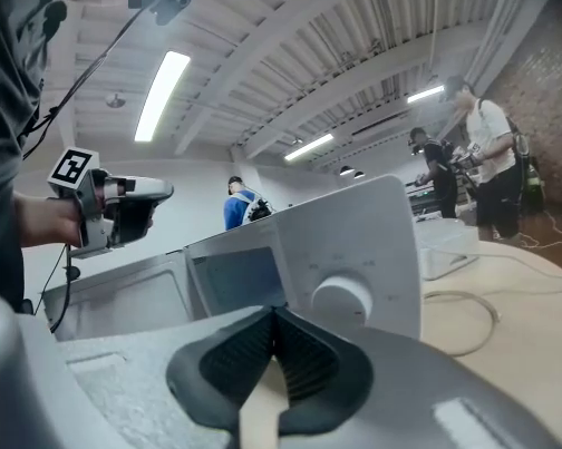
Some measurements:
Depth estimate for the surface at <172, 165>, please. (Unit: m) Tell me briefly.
The surface at <172, 165> appears at a camera distance of 2.51m.

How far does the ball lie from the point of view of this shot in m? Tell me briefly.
This photo doesn't show any ball.

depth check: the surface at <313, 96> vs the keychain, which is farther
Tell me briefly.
I don't see a keychain.

